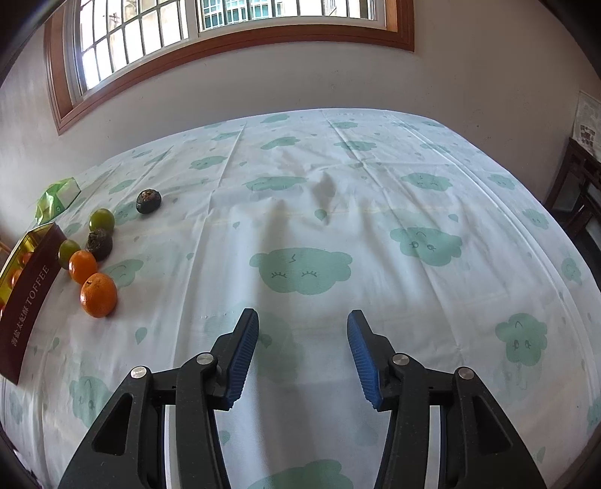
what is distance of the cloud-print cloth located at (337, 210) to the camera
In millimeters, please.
209 millimetres
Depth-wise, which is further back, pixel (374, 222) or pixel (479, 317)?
pixel (374, 222)
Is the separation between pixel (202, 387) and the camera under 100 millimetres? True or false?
true
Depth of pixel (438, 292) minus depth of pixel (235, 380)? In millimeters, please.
65 millimetres
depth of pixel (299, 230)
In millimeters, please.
194 millimetres
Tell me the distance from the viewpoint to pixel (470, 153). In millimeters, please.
332 millimetres
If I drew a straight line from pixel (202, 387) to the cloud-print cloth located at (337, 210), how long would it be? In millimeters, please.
182 millimetres
